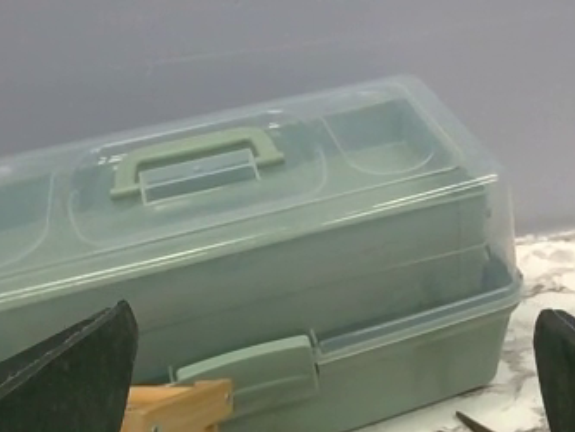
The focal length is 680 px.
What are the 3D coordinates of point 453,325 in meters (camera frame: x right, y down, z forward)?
(0.119, 0.079, 0.475)

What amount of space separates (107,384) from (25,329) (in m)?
0.316

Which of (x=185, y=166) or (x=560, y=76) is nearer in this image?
(x=185, y=166)

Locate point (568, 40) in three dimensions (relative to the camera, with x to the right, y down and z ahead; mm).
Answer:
(258, -161, 599)

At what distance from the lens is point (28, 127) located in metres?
0.629

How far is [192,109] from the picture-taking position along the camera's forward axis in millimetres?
626

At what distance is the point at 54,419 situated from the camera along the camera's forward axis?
11.4cm

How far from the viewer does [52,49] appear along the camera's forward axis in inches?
23.29

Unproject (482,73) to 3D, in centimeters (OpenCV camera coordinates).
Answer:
(18.1, -13.2, 61.5)

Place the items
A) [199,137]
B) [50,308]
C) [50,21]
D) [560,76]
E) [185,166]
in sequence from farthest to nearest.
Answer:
1. [560,76]
2. [50,21]
3. [199,137]
4. [185,166]
5. [50,308]

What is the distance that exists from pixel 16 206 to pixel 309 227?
8.20 inches

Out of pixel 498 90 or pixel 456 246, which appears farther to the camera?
pixel 498 90

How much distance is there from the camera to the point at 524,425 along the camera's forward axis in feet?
1.698

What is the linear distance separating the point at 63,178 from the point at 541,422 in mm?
411

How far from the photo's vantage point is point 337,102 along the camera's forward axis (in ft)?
1.807

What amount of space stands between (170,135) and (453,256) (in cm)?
23.6

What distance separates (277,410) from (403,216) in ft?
0.559

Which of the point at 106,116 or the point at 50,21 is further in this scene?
the point at 106,116

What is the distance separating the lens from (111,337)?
0.139 meters

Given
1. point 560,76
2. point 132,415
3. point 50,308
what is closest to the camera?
point 132,415

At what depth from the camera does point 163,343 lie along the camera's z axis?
446 mm

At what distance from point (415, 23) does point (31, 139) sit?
0.356 metres

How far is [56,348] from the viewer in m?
0.121
